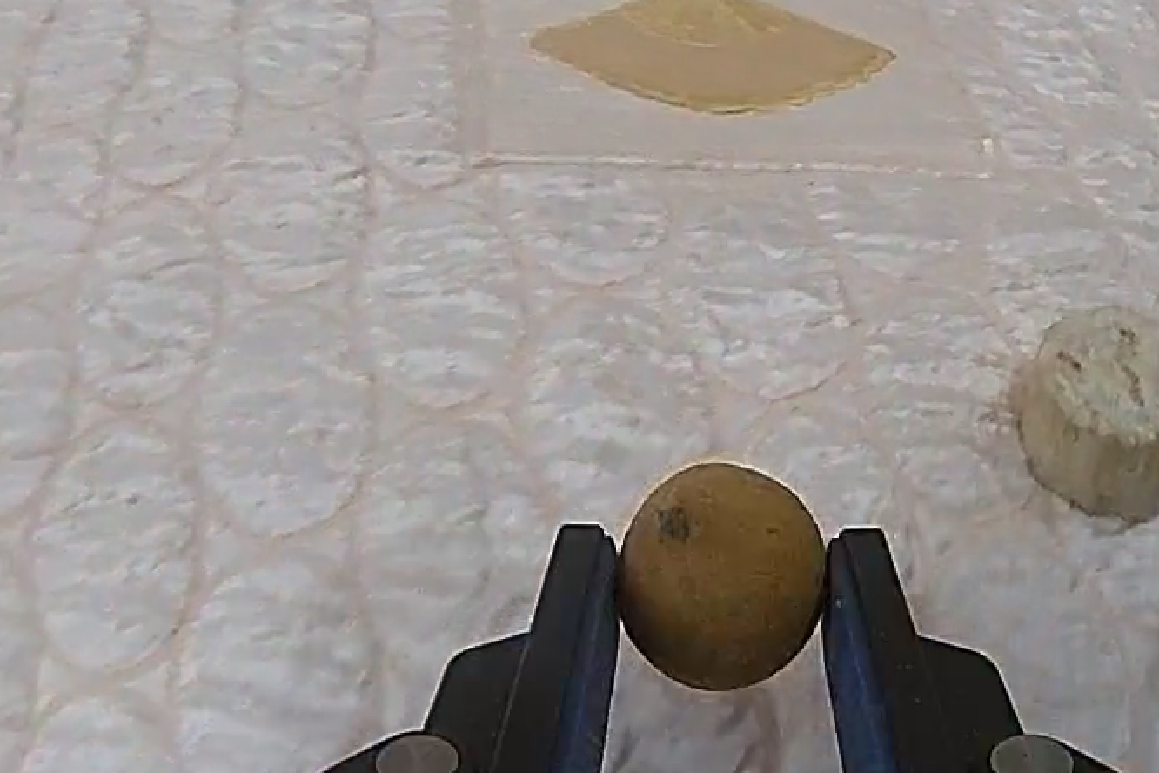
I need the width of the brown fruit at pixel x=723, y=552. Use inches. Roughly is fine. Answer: It's about 1 in across.
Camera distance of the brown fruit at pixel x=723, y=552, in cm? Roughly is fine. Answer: 11 cm from the camera.
